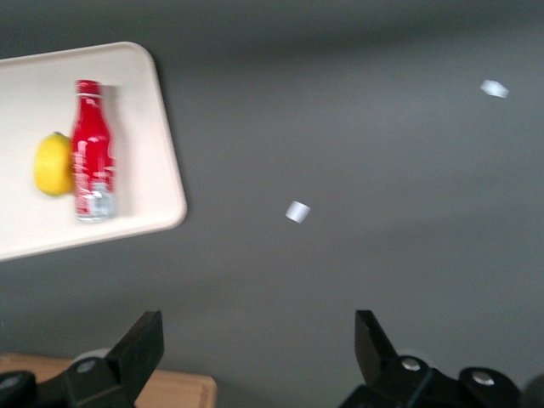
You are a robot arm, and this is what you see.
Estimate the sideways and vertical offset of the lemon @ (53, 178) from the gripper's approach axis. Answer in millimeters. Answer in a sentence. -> The sideways and vertical offset from the gripper's axis to the lemon @ (53, 178) is 284 millimeters left and 52 millimeters up.
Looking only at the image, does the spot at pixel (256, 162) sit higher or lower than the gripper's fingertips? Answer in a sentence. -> In the image, the spot at pixel (256, 162) appears higher than the gripper's fingertips.
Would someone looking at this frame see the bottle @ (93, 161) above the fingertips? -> Yes.
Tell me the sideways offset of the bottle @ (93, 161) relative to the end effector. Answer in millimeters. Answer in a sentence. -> Laterally, the bottle @ (93, 161) lies away from the gripper tips by 235 millimeters left.
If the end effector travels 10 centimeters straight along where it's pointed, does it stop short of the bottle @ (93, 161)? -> yes
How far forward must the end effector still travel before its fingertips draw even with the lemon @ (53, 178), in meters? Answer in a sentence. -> In the pointing direction, the distance still to close between the jaws and the lemon @ (53, 178) is 0.280 meters.
